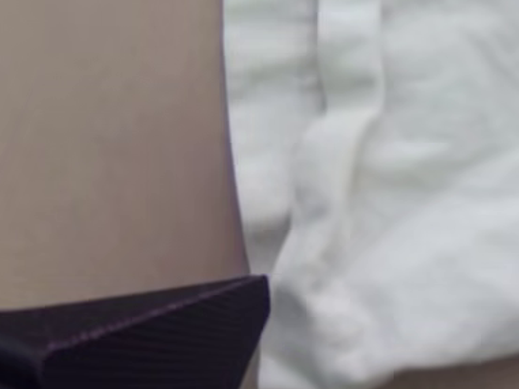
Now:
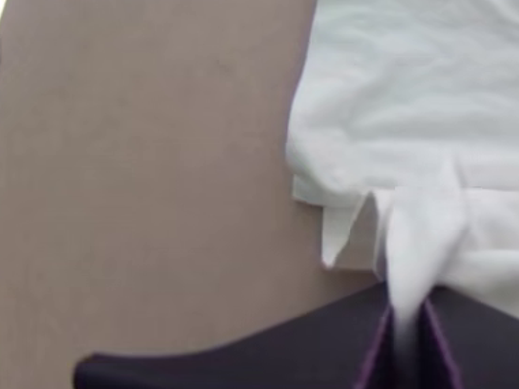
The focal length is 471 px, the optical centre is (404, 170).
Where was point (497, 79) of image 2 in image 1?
out of view
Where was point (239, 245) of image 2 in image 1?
out of view
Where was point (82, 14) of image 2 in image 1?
out of view
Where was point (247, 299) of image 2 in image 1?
out of view
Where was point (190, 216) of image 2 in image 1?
out of view
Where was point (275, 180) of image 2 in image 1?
out of view
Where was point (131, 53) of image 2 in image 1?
out of view
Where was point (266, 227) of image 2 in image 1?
out of view
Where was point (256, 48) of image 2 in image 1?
out of view
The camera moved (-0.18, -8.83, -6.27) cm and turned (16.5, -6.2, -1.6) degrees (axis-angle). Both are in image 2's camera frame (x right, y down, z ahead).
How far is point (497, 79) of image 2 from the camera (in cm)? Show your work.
In image 1: out of view, so can't triangulate
Depth ~ 24.5 cm
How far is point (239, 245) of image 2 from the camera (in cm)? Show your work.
In image 1: out of view, so can't triangulate
Depth ~ 21.5 cm
